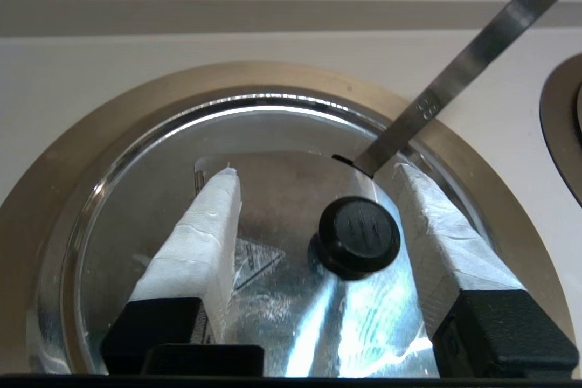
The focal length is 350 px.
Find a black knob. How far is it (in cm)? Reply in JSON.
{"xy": [359, 236], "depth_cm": 17.7}
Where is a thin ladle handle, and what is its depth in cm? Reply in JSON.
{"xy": [442, 89], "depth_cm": 18.6}
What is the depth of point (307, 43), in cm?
29.9
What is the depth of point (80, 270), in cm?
16.3
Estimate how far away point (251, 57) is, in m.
0.281
